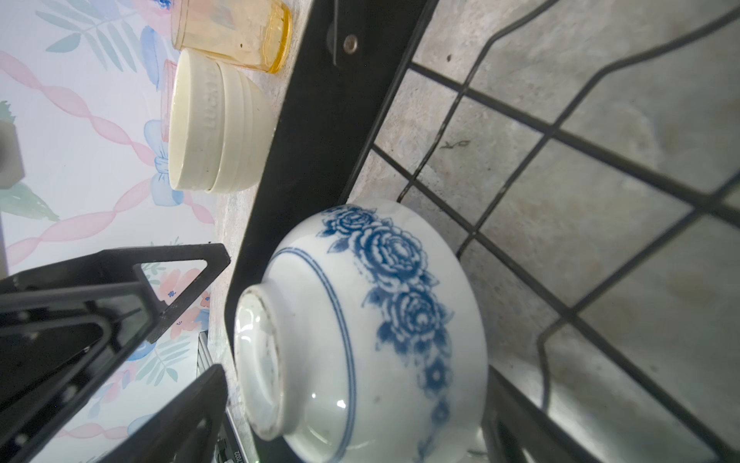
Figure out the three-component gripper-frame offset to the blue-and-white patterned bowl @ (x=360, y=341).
Right by 0.4 cm; up by 2.6 cm; back by 0.7 cm.

